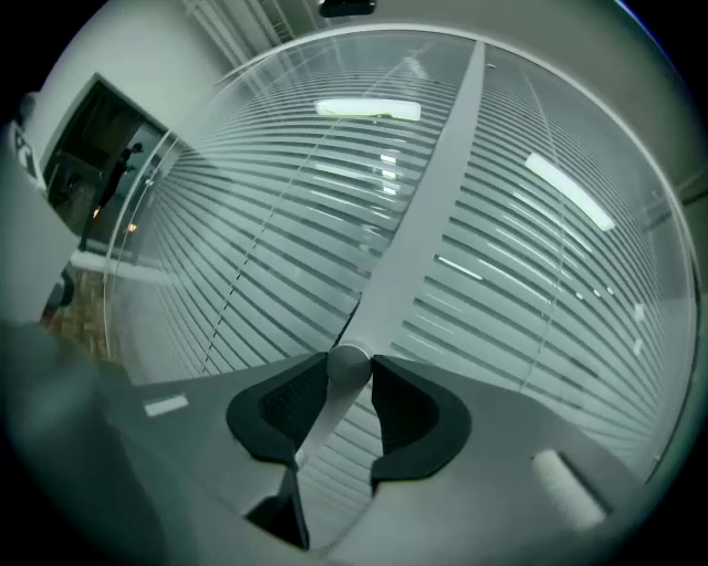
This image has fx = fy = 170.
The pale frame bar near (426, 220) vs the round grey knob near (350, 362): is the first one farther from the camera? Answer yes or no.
Yes.

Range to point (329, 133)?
20.4 centimetres.

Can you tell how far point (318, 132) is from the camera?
21.0 centimetres.

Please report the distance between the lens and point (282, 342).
16.3 centimetres.

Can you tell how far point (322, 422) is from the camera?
11.0 centimetres.

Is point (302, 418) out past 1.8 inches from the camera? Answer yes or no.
Yes.

